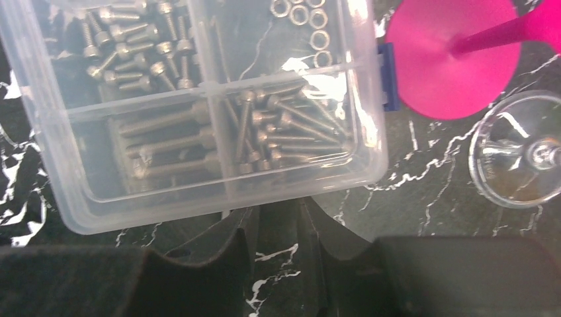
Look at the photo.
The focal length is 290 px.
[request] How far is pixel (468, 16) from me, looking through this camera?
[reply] 14.8 cm.
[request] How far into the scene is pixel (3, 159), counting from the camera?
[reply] 15.0 cm.
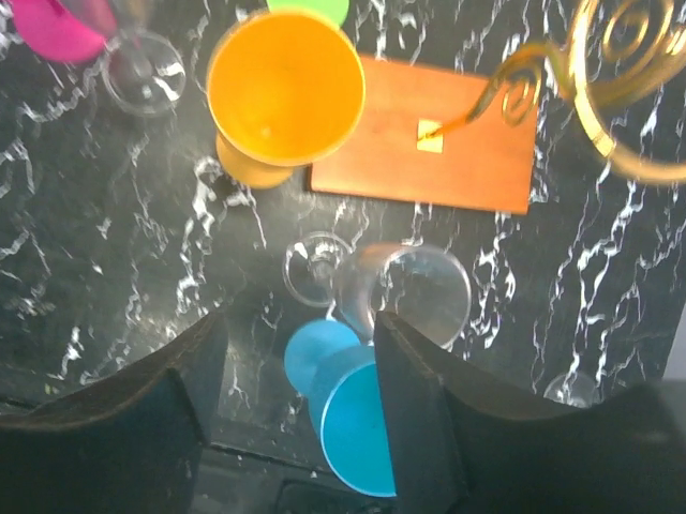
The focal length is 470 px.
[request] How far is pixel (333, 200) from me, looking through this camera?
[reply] 42.5 cm.
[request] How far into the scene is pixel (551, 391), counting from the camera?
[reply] 49.9 cm.
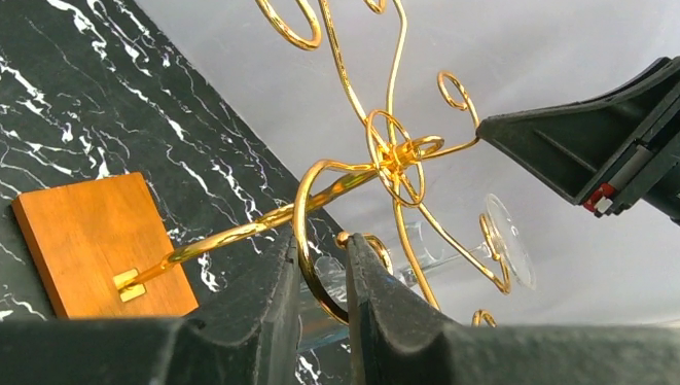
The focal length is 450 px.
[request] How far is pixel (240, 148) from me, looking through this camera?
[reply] 63.4 cm.
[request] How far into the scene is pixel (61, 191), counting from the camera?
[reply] 39.1 cm.
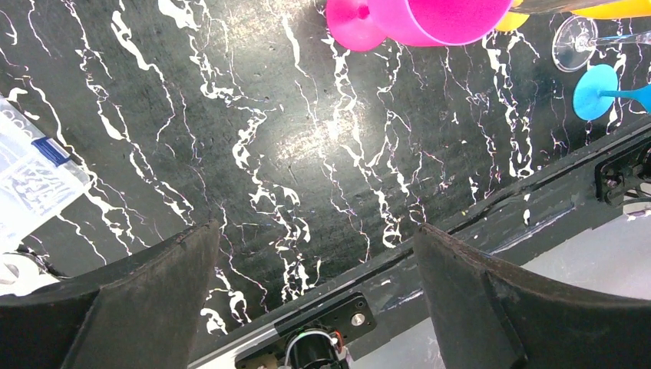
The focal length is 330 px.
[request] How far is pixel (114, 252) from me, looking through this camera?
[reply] 35.9 cm.
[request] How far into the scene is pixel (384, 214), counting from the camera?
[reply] 43.4 cm.
